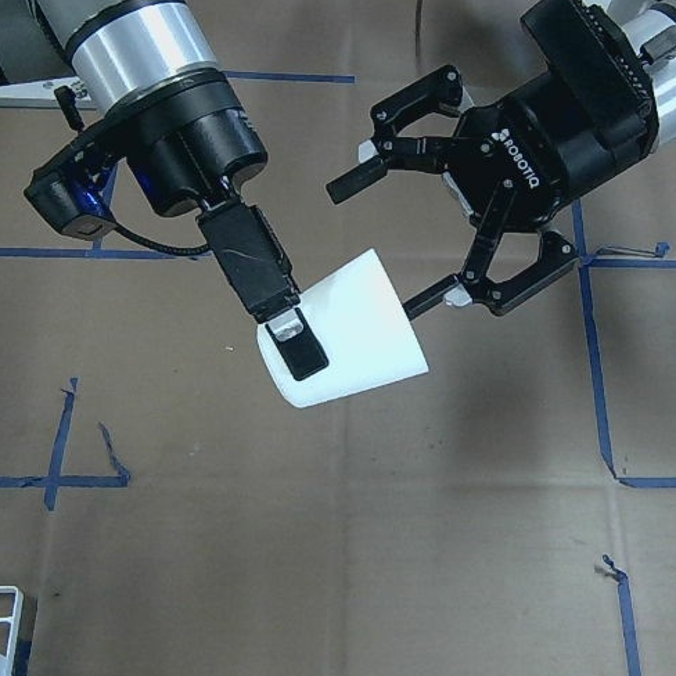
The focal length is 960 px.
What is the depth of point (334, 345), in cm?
55.3
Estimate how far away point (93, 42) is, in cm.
53.7
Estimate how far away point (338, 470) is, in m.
0.859
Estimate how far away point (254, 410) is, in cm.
88.2
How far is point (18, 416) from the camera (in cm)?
86.8
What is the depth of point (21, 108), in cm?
104.3
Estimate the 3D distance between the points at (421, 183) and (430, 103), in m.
0.453
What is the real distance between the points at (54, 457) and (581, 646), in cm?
48.3
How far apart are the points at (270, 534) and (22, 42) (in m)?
0.432
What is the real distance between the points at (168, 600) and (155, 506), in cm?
8.3
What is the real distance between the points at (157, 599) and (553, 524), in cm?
34.0
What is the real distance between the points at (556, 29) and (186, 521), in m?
0.531
